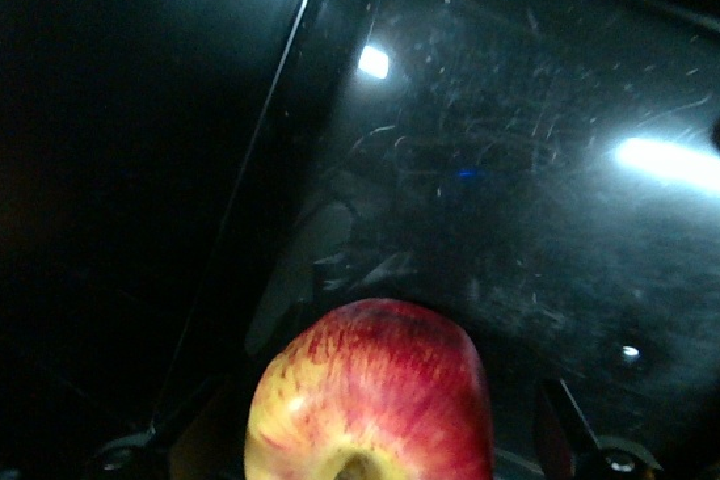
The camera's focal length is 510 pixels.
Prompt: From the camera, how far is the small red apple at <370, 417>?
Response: 117mm

